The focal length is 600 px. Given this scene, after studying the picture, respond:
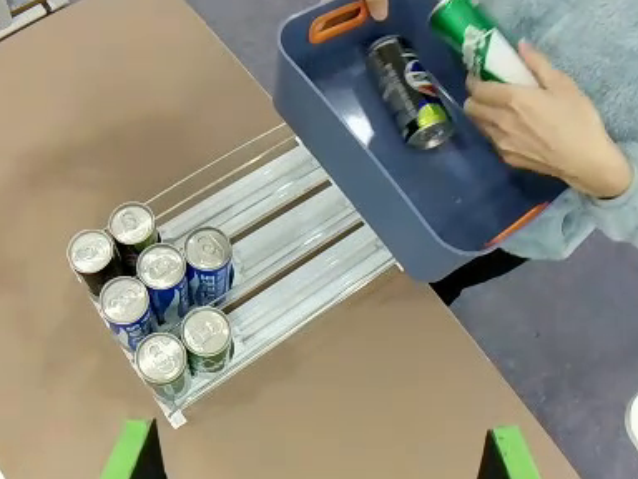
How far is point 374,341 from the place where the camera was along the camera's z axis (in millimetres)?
758

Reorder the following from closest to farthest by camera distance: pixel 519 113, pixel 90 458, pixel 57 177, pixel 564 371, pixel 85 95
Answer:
pixel 519 113 → pixel 90 458 → pixel 57 177 → pixel 85 95 → pixel 564 371

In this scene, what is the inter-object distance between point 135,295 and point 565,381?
1587 millimetres

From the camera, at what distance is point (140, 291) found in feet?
1.935

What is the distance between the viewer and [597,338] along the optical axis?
1847 mm

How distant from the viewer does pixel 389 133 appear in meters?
0.659

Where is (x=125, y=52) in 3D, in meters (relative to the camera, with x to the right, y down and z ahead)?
(-0.303, -0.297, 0.881)

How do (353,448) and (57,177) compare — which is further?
(57,177)

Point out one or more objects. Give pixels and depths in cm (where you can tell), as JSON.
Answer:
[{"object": "blue tub", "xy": [354, 182]}, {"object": "green can", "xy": [477, 39], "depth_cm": 58.5}, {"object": "black can", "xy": [411, 90], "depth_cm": 62.0}]

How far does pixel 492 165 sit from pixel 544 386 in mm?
1320

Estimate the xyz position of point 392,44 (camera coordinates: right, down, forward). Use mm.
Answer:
(83, -219, 643)

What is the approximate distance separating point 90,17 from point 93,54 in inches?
3.34

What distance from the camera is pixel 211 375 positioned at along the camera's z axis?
2.256ft

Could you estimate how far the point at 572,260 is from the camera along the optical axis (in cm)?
194.2

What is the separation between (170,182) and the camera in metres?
0.804

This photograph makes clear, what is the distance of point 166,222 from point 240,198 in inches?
4.07

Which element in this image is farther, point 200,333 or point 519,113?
point 200,333

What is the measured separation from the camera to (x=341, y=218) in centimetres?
81.5
